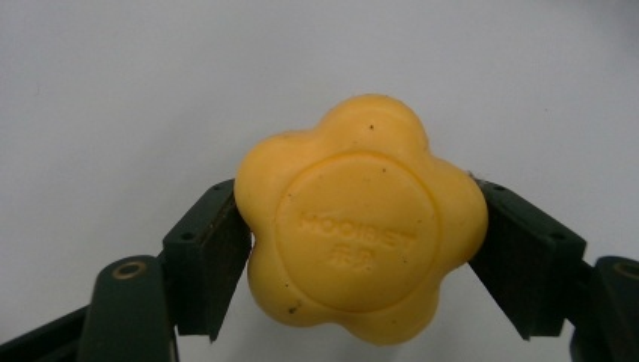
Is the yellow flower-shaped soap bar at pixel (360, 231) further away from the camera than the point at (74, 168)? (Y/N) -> N
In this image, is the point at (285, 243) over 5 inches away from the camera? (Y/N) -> N
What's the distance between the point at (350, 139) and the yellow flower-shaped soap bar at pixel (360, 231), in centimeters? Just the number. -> 2.0
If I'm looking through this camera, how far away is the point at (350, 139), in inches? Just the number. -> 2.7
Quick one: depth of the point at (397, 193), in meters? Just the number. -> 0.068
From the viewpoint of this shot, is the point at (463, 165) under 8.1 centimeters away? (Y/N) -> N
